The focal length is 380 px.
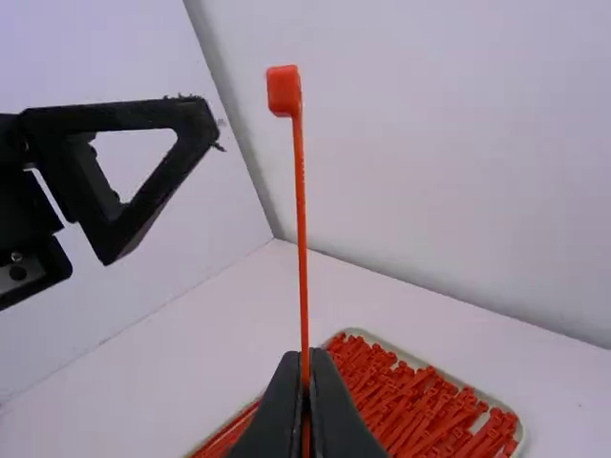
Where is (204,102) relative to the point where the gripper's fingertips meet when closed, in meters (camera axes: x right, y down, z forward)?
(-0.036, -0.080, 0.035)

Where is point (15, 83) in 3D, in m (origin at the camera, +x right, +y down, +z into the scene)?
(-0.469, -0.242, 0.597)

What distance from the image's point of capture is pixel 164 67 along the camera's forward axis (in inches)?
28.56

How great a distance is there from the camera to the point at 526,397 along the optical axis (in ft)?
1.260

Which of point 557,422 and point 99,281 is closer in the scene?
point 557,422

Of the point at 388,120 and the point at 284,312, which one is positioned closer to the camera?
the point at 388,120

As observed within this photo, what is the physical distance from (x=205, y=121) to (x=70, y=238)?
26.34 inches

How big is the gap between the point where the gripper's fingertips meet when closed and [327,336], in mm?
477

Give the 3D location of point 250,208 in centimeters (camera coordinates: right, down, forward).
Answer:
(-13.3, -5.9, 88.8)

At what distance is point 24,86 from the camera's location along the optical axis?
604 millimetres

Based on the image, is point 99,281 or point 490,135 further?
point 99,281

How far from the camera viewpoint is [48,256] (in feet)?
0.501

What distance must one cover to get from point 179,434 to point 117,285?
0.368 metres

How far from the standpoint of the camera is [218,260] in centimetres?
85.3

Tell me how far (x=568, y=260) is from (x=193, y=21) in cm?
78.7

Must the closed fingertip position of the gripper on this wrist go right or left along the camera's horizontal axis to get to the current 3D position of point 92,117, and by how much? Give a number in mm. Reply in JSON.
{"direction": "left", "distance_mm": 81}

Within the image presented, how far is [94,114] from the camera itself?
138mm

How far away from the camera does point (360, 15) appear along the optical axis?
0.486m

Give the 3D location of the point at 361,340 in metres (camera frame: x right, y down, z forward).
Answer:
(0.076, 0.148, 0.519)

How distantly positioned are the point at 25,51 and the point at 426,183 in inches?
26.19

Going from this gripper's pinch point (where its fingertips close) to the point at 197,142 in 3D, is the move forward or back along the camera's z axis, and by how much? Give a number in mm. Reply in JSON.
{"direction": "forward", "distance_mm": 37}

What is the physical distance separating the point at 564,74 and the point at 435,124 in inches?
5.88

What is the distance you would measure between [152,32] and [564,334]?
832 millimetres

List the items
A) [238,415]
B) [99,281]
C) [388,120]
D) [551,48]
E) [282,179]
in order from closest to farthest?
1. [551,48]
2. [238,415]
3. [388,120]
4. [99,281]
5. [282,179]

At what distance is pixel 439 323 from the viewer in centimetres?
51.4

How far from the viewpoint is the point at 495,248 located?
0.487 m

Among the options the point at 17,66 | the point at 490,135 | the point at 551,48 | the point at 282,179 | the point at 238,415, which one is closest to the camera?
the point at 551,48
